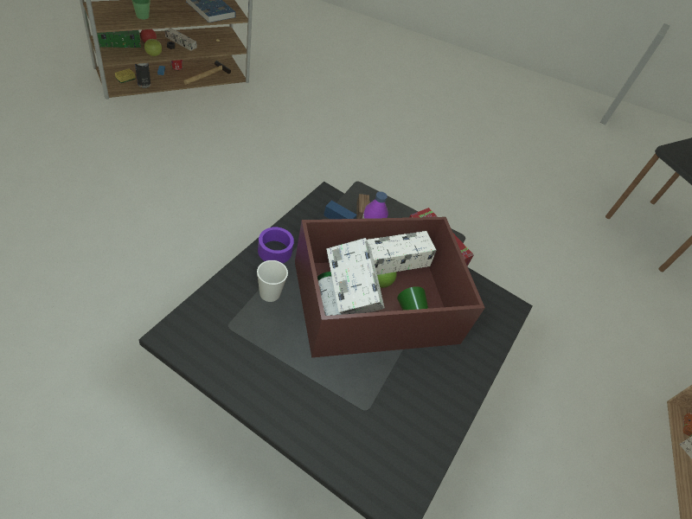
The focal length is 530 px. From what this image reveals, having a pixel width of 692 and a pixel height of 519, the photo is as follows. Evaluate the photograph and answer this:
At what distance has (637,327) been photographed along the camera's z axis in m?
2.36

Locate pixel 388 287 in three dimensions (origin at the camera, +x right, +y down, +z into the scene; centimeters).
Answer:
(11.9, 7.8, 146.1)

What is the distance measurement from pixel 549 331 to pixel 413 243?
1.17 m

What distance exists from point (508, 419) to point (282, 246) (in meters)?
1.10

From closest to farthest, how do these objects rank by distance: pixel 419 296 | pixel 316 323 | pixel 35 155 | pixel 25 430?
pixel 316 323, pixel 419 296, pixel 25 430, pixel 35 155

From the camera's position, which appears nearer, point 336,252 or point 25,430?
point 336,252

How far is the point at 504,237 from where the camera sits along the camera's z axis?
101.55 inches

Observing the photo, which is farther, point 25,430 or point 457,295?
point 25,430

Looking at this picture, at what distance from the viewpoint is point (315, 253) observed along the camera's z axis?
1434mm

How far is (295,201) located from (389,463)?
1.54 meters

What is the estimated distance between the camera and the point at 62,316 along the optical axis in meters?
1.89

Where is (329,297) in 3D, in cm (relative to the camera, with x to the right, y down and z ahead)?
(-4.0, 9.5, 130.5)

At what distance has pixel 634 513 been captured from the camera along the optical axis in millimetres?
1811

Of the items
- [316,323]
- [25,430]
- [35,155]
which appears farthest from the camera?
[35,155]

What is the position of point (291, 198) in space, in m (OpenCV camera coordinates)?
(-0.259, -0.288, 2.485)

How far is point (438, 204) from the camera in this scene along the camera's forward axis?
2.65m

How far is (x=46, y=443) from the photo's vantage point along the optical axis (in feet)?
5.30

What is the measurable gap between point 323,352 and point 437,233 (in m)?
0.47

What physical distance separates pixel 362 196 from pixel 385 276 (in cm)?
33.2

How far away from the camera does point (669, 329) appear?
238.4cm

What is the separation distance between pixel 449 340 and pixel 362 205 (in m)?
0.50

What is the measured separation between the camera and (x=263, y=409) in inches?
46.43
